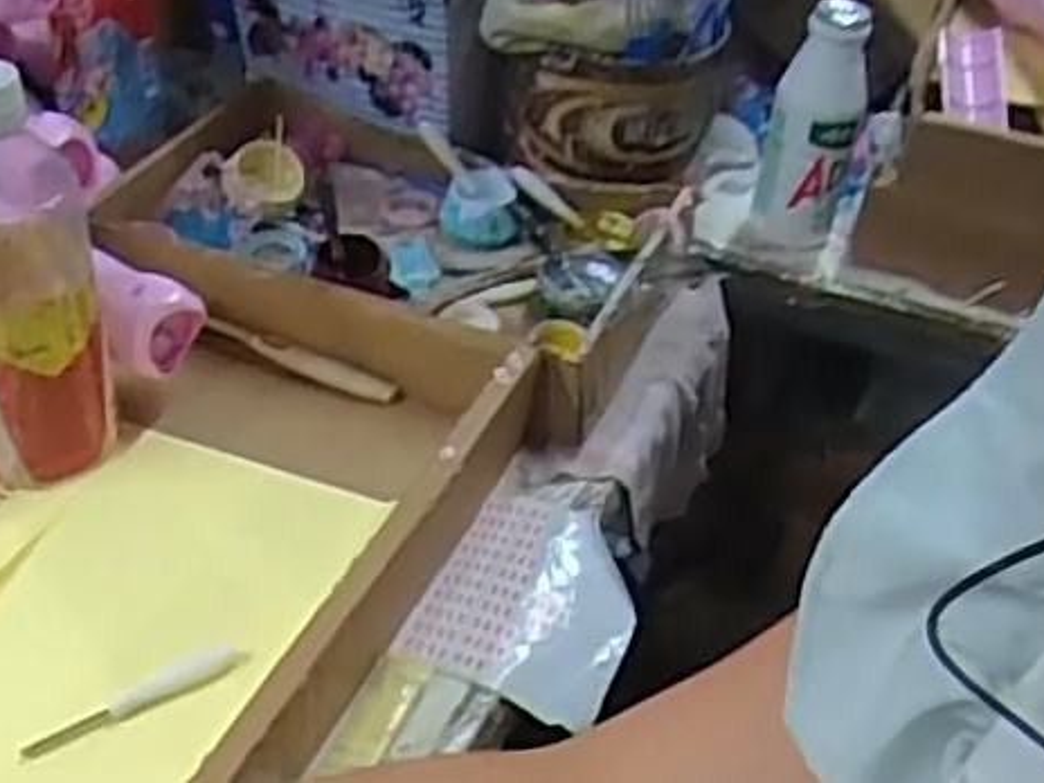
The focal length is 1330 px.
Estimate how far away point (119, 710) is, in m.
0.50
